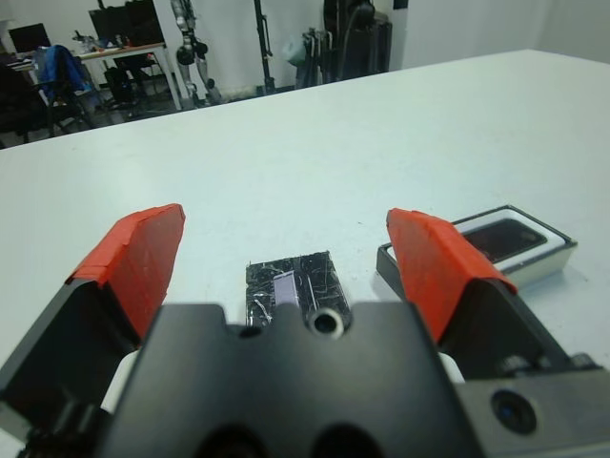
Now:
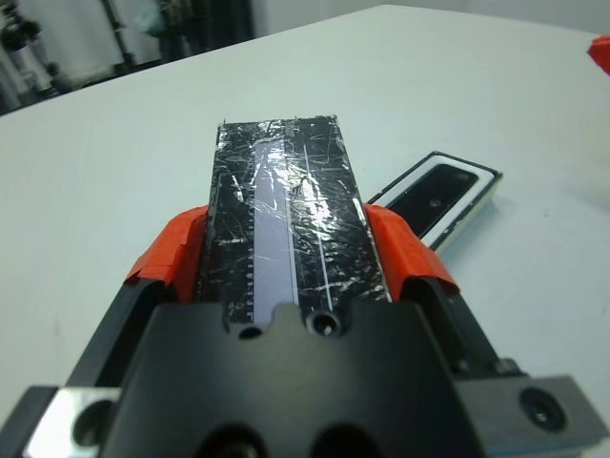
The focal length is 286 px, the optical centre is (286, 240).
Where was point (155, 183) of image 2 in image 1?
[248, 186]
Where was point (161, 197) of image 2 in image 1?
[249, 197]
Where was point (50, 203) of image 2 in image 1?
[174, 186]
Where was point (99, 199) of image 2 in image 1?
[206, 190]
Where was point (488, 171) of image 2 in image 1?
[560, 237]
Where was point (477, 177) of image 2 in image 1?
[545, 240]
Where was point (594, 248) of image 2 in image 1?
out of view
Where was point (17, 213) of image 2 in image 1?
[152, 188]
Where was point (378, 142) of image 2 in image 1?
[460, 187]
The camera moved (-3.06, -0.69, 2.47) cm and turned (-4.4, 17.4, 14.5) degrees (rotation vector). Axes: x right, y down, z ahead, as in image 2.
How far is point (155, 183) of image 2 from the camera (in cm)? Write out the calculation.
In image 1: (248, 186)
Lens distortion: small
With the camera's turn undone = (248, 186) rotated by (4.4, -17.4, -14.5) degrees = (135, 181)
Disparity in x = 135 - 155 = -20 px
Pixels from centre = 135 - 286 = -151 px
Depth = (focal length * move right - pixels from centre * move ahead) / disparity = (286 * (-3.06) - (-151) * 2.47) / (-20) = (-875.16 - (-372.97)) / (-20) = -502.19 / (-20) = 25.1 cm
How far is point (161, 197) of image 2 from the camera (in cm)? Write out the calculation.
In image 1: (249, 197)
Lens distortion: small
With the camera's turn undone = (249, 197) rotated by (4.4, -17.4, -14.5) degrees = (139, 193)
Disparity in x = 139 - 161 = -22 px
Pixels from centre = 139 - 286 = -147 px
Depth = (focal length * move right - pixels from centre * move ahead) / disparity = (286 * (-3.06) - (-147) * 2.47) / (-22) = (-875.16 - (-363.09)) / (-22) = -512.07 / (-22) = 23.3 cm
